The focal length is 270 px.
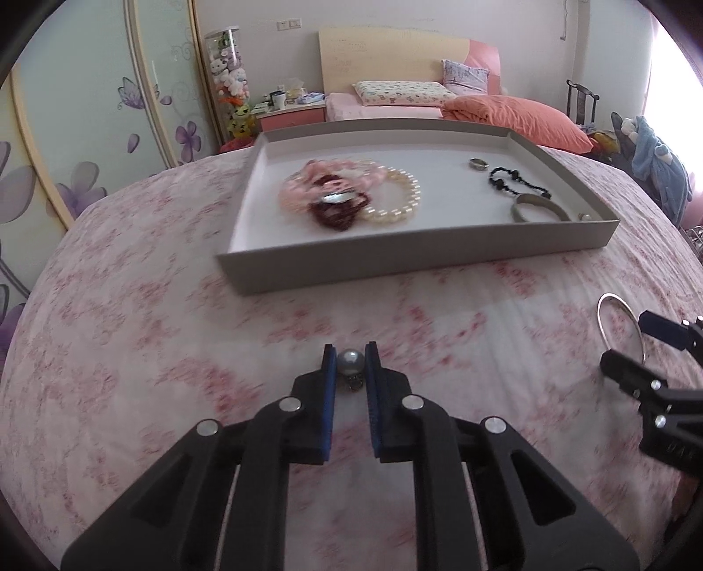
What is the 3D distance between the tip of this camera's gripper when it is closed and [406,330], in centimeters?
3.3

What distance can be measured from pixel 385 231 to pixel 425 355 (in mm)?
95

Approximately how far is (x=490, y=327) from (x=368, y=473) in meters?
0.100

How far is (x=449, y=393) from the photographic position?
0.380ft

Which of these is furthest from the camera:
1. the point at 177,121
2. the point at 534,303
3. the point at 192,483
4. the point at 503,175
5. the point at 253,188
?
the point at 177,121

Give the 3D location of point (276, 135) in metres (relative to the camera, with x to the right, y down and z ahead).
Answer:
(-0.084, -0.172, 0.266)

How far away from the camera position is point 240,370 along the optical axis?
128 millimetres

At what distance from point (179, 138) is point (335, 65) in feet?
3.956

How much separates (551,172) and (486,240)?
20.5 centimetres

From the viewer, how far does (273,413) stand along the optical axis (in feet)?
0.234

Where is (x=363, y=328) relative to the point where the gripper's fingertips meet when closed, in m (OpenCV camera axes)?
(0.007, -0.013, 0.011)

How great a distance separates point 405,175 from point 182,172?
299 millimetres

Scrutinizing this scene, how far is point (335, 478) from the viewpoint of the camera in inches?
3.69

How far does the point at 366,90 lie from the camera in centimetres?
140.9

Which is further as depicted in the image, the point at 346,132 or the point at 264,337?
the point at 346,132

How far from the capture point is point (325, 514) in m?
0.083

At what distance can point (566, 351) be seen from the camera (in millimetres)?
120

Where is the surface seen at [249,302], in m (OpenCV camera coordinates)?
(-0.061, 0.010, 0.155)

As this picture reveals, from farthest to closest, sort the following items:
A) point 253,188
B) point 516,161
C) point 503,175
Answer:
1. point 516,161
2. point 503,175
3. point 253,188

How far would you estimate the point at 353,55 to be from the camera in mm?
1429

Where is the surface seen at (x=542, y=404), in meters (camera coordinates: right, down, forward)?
(0.100, 0.061, 0.105)

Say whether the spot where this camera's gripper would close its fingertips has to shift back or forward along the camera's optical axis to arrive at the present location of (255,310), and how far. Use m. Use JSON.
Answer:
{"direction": "forward", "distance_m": 0.021}

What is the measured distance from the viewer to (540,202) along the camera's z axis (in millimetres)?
205

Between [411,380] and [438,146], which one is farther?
[438,146]

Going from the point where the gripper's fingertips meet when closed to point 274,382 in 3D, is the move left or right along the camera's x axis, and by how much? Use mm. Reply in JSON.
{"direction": "left", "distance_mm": 37}

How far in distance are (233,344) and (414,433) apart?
10.9 centimetres

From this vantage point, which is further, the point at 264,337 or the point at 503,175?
the point at 503,175
